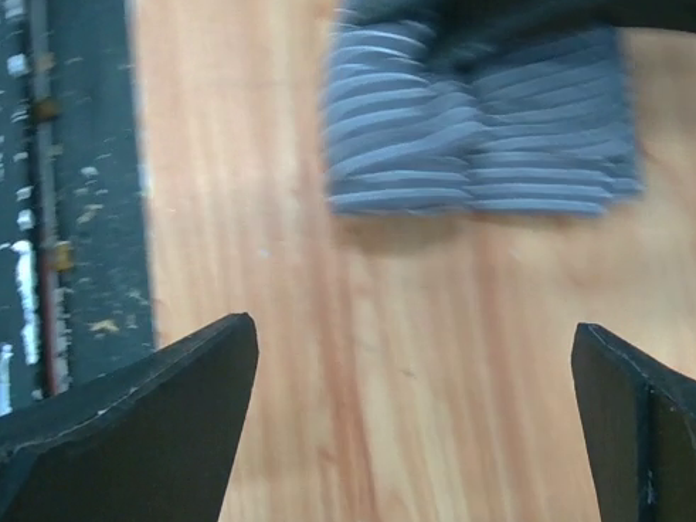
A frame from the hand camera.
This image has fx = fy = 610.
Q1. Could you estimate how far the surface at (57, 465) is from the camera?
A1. 7.8 cm or so.

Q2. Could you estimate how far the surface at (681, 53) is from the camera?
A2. 26.0 cm or so.

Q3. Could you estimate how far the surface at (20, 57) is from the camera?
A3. 24.2 cm or so.

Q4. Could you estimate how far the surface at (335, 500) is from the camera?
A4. 21.9 cm or so.

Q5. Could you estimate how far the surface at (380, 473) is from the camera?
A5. 22.1 cm or so.

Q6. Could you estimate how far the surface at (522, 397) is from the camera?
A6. 22.9 cm or so.

